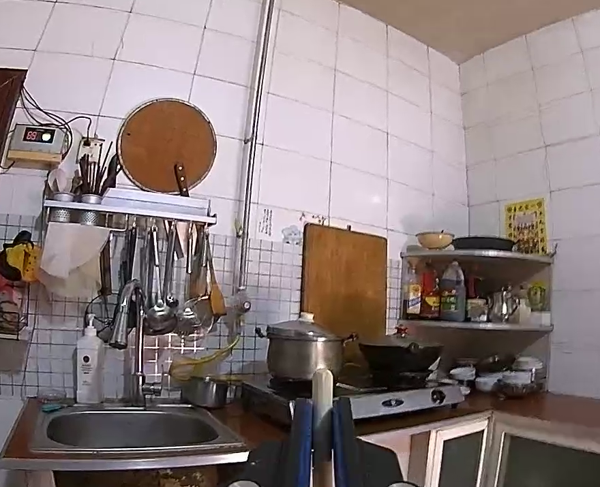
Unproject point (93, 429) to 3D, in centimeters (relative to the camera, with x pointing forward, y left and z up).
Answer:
(91.8, 54.3, -45.8)

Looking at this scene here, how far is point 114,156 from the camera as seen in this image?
1360 millimetres

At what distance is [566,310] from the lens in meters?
1.670

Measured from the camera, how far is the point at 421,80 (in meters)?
2.266

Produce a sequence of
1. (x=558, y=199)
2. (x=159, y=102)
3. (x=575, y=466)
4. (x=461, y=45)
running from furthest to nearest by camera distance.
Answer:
(x=461, y=45)
(x=558, y=199)
(x=159, y=102)
(x=575, y=466)

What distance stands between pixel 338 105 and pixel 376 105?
0.241 meters

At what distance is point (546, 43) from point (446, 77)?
2.253 ft

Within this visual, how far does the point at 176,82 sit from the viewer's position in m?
1.531

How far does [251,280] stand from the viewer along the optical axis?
5.142ft

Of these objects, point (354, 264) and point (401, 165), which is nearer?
point (354, 264)

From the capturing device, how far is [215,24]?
164.7 centimetres

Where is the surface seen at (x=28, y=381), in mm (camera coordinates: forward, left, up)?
(1126, 906, -415)

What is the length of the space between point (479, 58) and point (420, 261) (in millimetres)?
1458

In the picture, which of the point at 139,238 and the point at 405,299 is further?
the point at 405,299

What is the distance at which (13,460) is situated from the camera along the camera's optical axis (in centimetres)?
61.9

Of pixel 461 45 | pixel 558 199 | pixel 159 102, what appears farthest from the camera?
pixel 461 45

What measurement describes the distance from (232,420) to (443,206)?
1610mm

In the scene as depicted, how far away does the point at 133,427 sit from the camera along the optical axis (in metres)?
0.984

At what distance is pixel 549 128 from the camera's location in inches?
73.76

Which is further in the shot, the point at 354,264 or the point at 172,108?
the point at 354,264

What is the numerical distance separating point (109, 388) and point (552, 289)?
6.370 ft

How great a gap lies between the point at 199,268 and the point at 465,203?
1592 mm

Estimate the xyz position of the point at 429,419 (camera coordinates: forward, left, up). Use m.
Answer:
(1.215, -0.415, -0.553)
